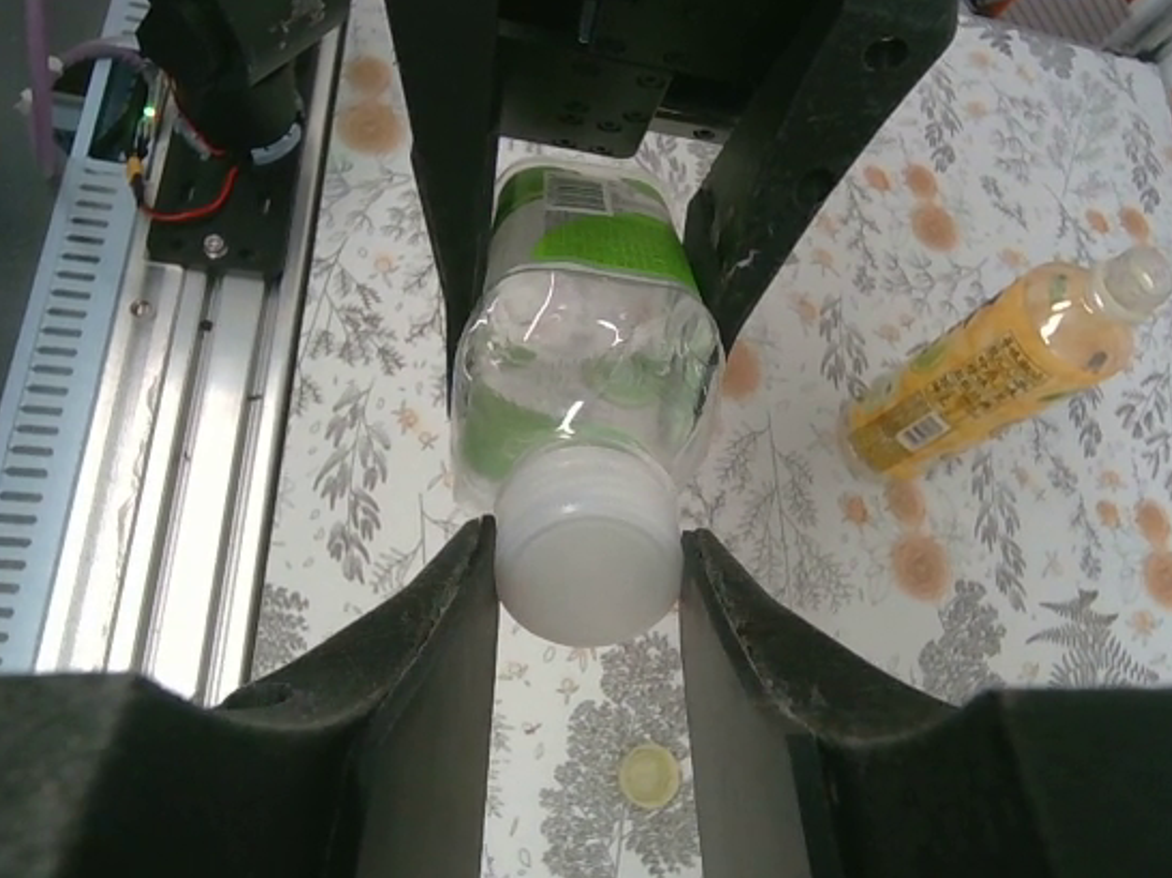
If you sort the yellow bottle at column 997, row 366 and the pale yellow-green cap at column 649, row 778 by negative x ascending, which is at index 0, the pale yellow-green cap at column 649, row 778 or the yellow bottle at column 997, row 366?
the yellow bottle

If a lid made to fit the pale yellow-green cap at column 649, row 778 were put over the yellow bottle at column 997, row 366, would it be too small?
yes

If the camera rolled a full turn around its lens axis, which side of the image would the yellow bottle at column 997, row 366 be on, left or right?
right

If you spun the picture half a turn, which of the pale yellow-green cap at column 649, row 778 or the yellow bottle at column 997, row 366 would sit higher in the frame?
the pale yellow-green cap

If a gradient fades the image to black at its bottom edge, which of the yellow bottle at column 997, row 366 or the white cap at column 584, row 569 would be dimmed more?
the white cap

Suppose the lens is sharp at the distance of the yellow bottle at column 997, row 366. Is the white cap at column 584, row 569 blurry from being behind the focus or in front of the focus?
in front of the focus

